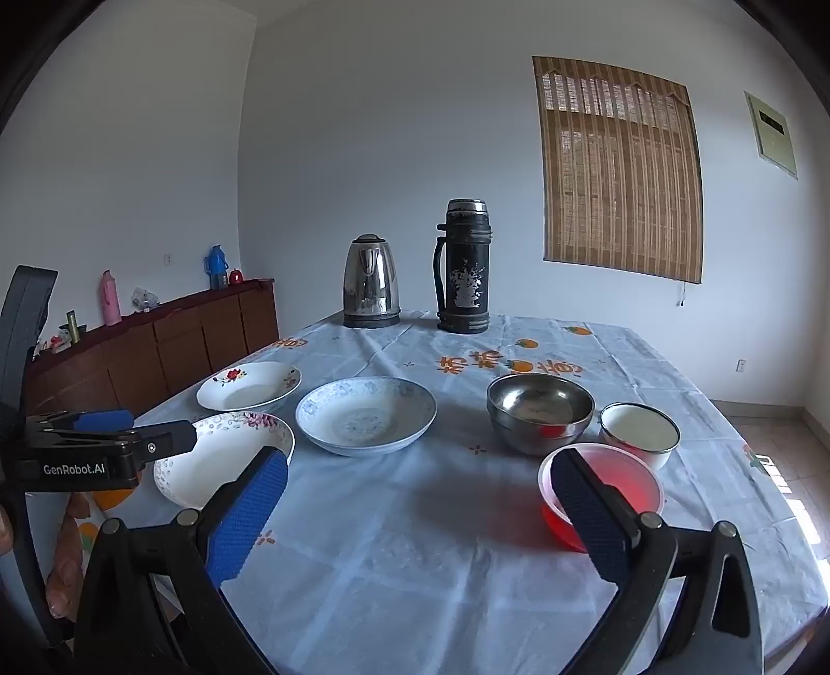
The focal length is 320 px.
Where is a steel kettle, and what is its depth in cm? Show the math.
Position in the image: (371, 283)
Opposite edges: (343, 281), (397, 281)
Span in pixels = 397 - 343 = 54 px
Real span ≈ 14.7 cm
Depth = focal length × real span / span in pixels = 320 × 14.7 / 54 = 87.1 cm
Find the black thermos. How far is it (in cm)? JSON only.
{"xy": [465, 267], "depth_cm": 73.0}
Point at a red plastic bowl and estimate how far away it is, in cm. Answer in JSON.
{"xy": [637, 486], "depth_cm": 22.0}
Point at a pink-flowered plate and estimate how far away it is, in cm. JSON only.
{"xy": [229, 457], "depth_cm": 31.8}
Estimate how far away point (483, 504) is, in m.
0.27
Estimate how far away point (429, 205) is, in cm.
191.9
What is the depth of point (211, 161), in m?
1.98
